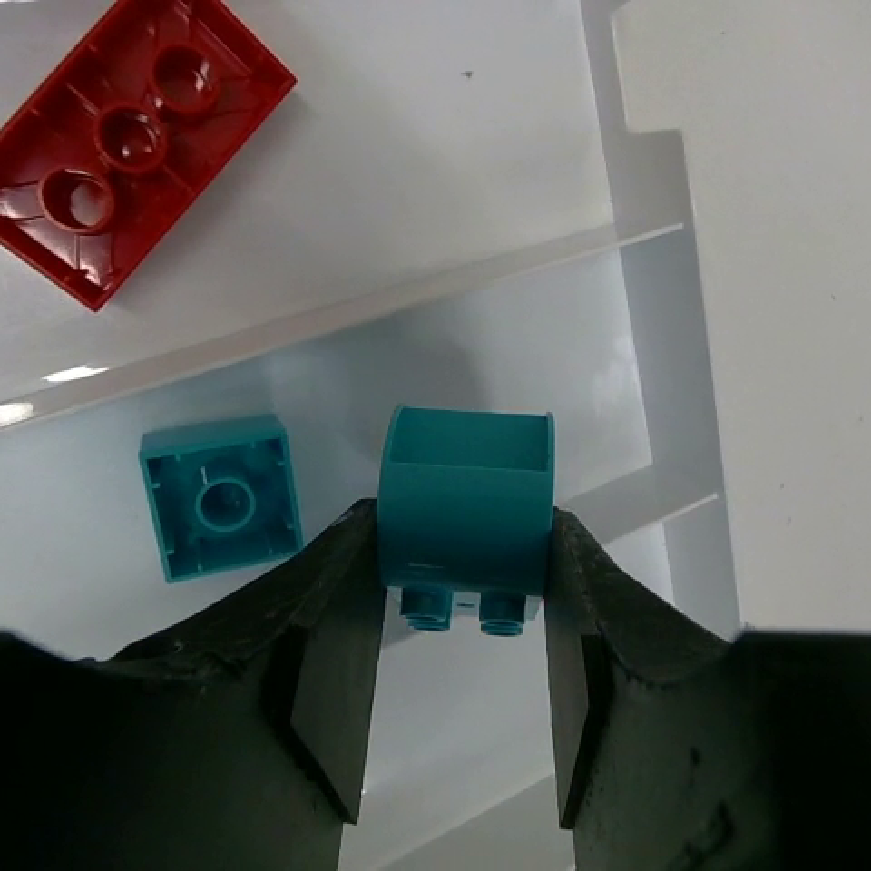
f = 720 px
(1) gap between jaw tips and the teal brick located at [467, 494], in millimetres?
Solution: It measures 15 millimetres.
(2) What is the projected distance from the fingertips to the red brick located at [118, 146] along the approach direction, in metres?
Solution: Looks like 0.050 metres.
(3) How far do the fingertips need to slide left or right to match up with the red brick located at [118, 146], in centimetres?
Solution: 6.8 centimetres left, approximately.
